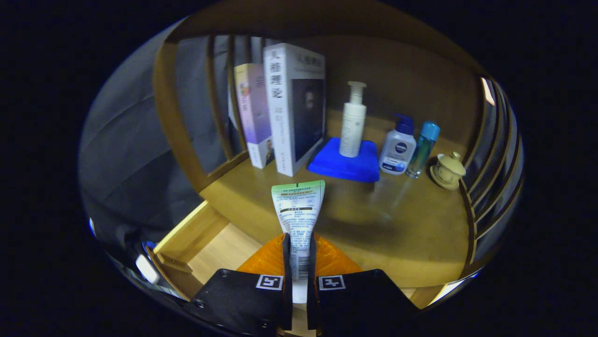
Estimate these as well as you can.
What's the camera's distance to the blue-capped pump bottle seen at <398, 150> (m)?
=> 0.24 m
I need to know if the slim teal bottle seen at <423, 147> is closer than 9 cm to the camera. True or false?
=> false
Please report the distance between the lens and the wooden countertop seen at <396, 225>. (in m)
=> 0.19 m
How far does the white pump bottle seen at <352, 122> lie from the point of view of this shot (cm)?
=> 25 cm
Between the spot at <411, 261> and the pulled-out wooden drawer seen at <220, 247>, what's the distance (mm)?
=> 354 mm
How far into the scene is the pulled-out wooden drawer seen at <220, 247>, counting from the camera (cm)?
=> 26 cm
